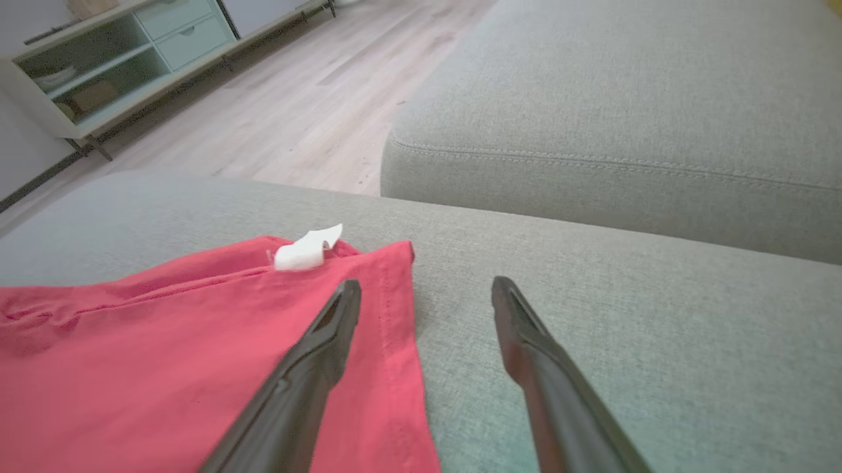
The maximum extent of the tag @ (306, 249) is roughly 3.6 cm.
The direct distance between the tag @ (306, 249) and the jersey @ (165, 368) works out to 8.3 cm.
